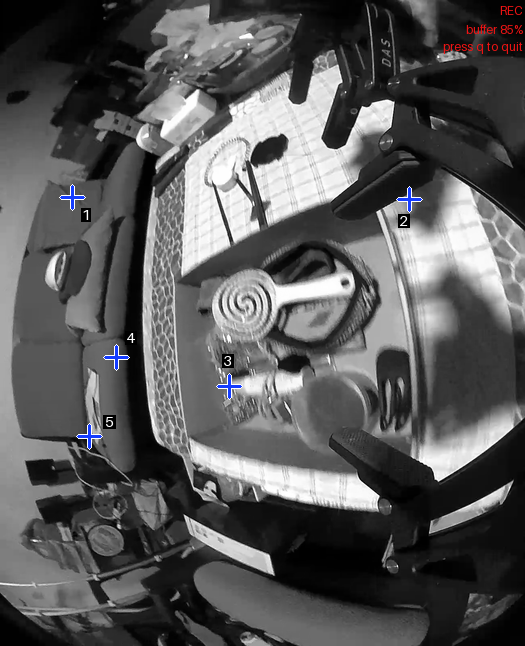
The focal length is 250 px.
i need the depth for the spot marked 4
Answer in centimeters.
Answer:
92.7
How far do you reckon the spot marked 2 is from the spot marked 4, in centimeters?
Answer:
109.0
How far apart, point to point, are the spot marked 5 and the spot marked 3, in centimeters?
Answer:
133.3
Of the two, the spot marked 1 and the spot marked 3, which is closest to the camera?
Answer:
spot marked 3
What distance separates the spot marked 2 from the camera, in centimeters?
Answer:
23.1
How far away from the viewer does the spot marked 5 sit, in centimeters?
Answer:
111.9
